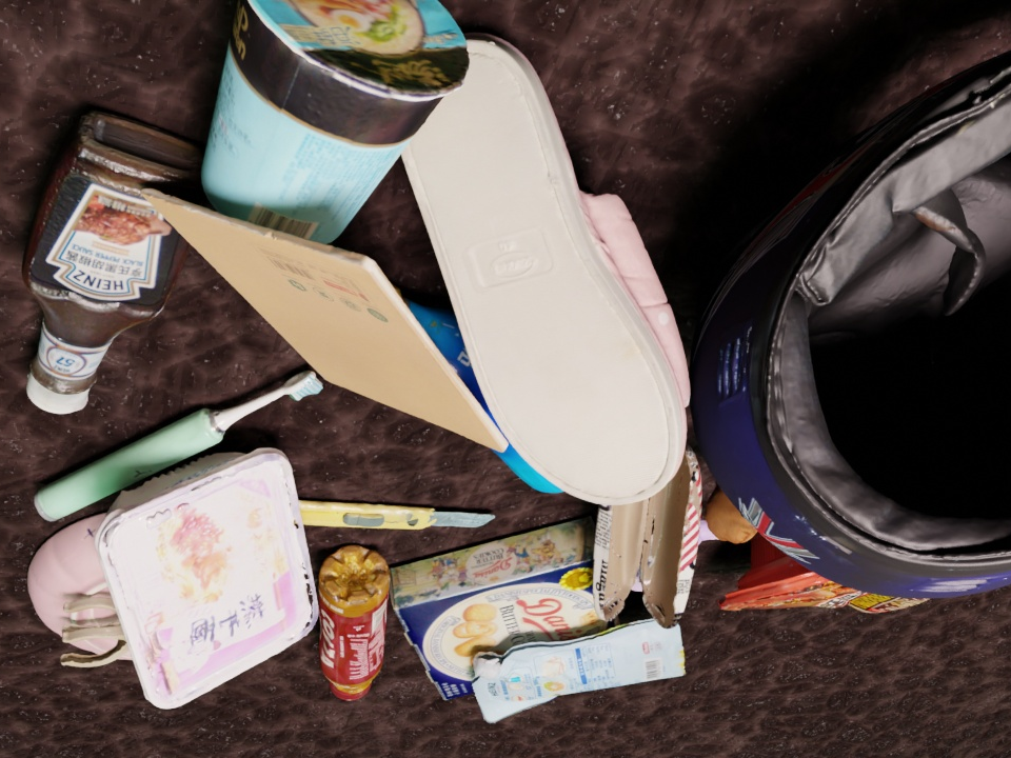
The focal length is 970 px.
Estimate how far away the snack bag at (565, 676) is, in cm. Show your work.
Edges: (473, 691), (681, 638)
True size ≈ 19.2 cm
Size in pixels = sqrt((681 - 473)^2 + (691 - 638)^2) = 215 px
Distance = focal length * true size / size in pixels = 970 * 19.2 / 215 = 86.6 cm
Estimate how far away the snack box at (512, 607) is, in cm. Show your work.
Edges: (392, 609), (592, 556)
True size ≈ 18.4 cm
Size in pixels = sqrt((592 - 392)^2 + (609 - 556)^2) = 207 px
Distance = focal length * true size / size in pixels = 970 * 18.4 / 207 = 86.2 cm
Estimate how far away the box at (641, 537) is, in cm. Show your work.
Edges: (685, 451), (669, 627)
True size ≈ 13.8 cm
Size in pixels = sqrt((685 - 669)^2 + (627 - 451)^2) = 177 px
Distance = focal length * true size / size in pixels = 970 * 13.8 / 177 = 75.6 cm
